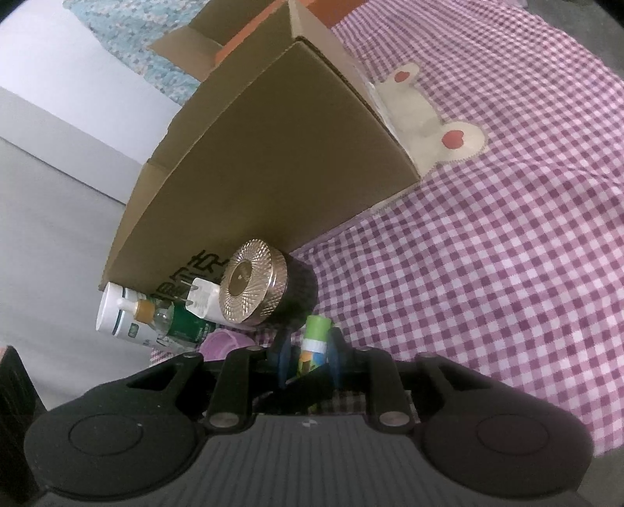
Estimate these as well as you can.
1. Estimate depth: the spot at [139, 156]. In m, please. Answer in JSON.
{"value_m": 0.942}
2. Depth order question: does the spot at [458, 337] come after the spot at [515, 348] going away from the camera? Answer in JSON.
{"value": true}
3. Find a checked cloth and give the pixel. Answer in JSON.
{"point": [487, 273]}
